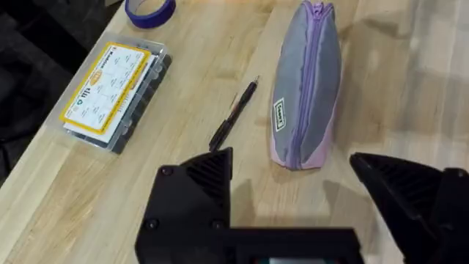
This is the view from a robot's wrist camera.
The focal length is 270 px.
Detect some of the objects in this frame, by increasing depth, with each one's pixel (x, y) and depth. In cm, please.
gray purple pencil case: [305, 97], 29.6 cm
black pen: [226, 127], 39.7 cm
clear plastic organizer box: [123, 124], 40.7 cm
blue tape roll: [160, 16], 49.8 cm

